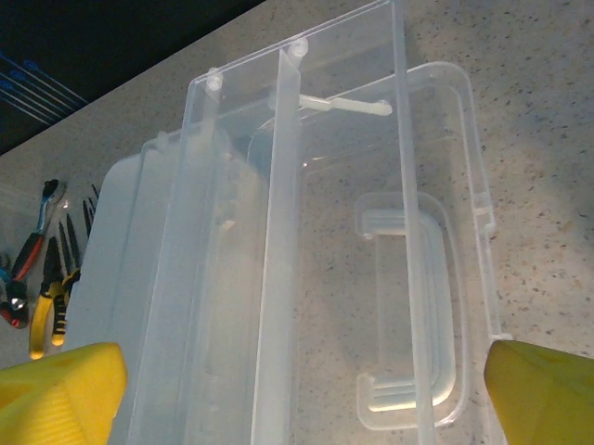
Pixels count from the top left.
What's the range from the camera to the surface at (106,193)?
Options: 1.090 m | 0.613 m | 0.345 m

0.345 m

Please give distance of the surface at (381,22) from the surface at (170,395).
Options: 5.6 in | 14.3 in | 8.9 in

8.9 in

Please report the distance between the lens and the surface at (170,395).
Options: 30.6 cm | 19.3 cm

19.3 cm

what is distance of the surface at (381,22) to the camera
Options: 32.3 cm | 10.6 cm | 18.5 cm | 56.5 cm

18.5 cm

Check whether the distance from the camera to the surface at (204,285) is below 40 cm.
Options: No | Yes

Yes

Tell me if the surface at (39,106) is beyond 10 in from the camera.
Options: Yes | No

Yes

